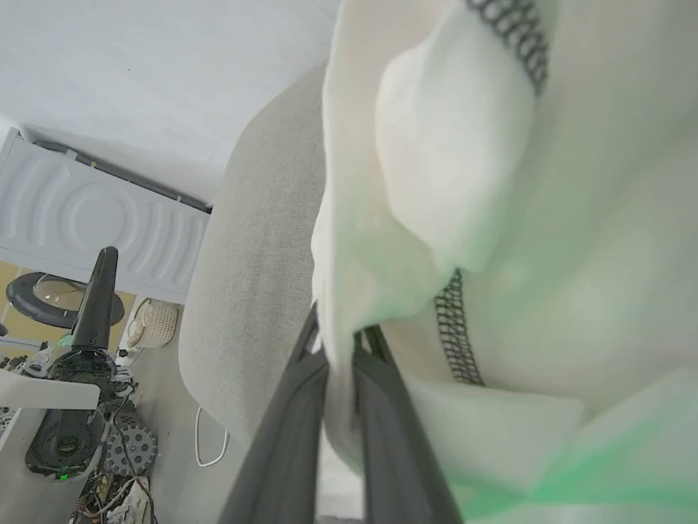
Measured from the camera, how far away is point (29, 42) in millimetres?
713

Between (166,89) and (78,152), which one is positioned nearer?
(166,89)

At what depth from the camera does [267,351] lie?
1.014 ft

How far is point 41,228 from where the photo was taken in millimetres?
1165

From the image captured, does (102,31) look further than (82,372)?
Yes

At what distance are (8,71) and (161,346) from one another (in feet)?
3.598

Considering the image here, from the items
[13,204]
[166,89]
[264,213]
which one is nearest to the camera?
[264,213]

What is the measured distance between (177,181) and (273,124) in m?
1.064

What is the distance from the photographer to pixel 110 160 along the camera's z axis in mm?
1289

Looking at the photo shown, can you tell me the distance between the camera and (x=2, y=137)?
1230mm

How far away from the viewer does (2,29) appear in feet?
2.219

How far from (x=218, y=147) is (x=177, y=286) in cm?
64.9

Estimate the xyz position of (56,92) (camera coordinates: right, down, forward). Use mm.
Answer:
(-760, -442, 886)

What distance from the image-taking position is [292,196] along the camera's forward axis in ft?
1.169

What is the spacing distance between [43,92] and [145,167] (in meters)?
0.416

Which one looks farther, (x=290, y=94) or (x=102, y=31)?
(x=102, y=31)

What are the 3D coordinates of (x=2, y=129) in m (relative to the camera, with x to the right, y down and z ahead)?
(-1.203, -0.462, 1.170)

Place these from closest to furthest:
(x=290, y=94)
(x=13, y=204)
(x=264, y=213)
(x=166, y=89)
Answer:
1. (x=264, y=213)
2. (x=290, y=94)
3. (x=166, y=89)
4. (x=13, y=204)

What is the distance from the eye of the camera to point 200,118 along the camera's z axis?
91.0 centimetres

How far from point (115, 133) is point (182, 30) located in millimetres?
610

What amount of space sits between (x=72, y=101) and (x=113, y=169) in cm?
51.6

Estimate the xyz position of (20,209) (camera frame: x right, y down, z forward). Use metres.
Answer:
(-1.087, -0.172, 1.131)

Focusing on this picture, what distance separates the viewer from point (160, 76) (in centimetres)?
76.8
